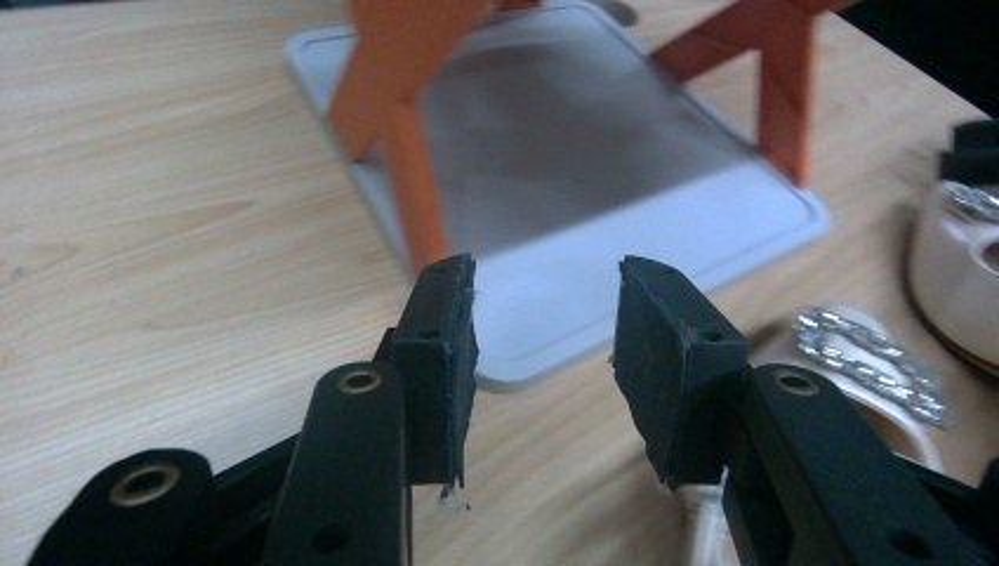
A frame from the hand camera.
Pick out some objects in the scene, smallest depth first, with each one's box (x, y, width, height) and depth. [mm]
- orange stand: [328, 0, 518, 269]; 178 mm
- silver chain: [794, 307, 153, 122]; 209 mm
- gray tray: [287, 2, 542, 389]; 293 mm

